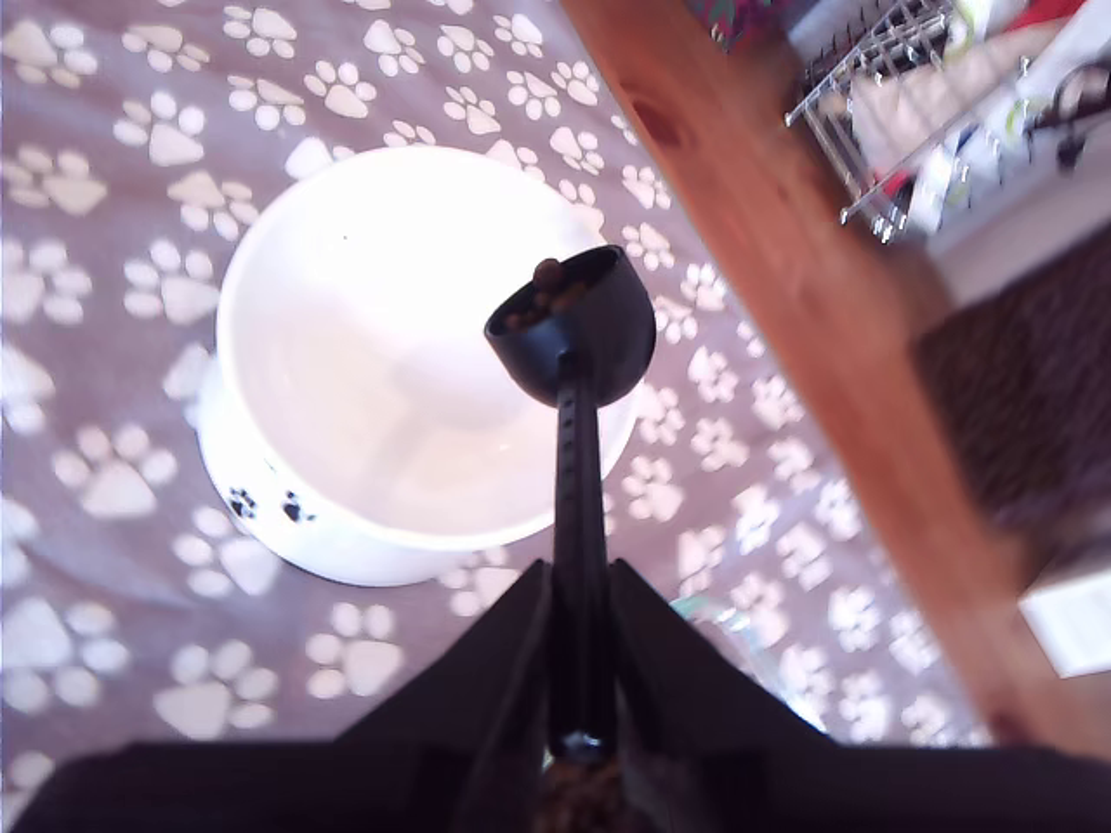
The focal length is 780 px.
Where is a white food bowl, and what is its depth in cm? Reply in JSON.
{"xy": [349, 346], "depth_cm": 26.2}
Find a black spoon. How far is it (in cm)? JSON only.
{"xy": [573, 321], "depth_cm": 19.4}
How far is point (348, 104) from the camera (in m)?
0.35
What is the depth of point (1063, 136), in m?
0.46
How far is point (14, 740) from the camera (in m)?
0.20
